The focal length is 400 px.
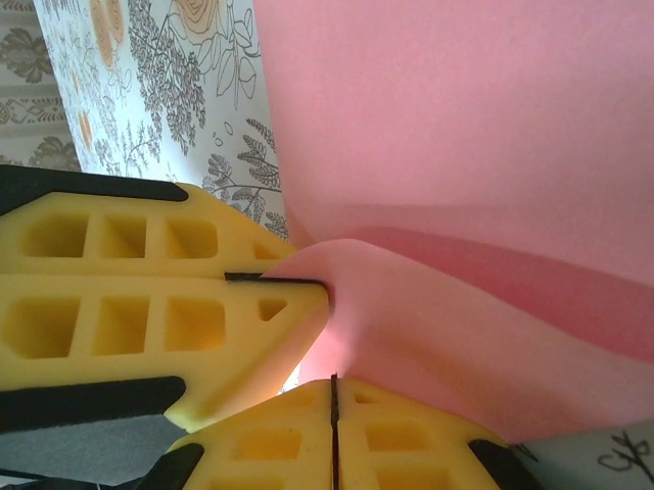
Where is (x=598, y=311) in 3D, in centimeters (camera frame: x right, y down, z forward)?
(3.2, 0.8, 4.7)

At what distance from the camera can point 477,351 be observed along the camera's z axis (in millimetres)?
62

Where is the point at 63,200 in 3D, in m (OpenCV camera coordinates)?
(-0.052, -0.009, 0.078)

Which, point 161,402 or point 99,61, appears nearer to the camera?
point 161,402

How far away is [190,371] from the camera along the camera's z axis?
6.5cm

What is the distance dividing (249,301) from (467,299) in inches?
1.56

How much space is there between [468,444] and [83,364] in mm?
61

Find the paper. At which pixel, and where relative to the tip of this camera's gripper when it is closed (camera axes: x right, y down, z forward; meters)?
[460,123], offset (0.017, -0.053, -0.038)

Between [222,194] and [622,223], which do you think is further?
[222,194]

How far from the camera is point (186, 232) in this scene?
8.6 centimetres

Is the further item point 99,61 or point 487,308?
point 99,61

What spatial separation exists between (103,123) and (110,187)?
0.823 ft

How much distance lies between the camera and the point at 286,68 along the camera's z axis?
8.5 centimetres

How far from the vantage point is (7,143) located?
1.794ft

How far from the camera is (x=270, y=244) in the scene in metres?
0.088

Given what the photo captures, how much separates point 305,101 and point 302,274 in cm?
3.6

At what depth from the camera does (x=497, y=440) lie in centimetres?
6.3

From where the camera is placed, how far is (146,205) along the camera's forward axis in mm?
83
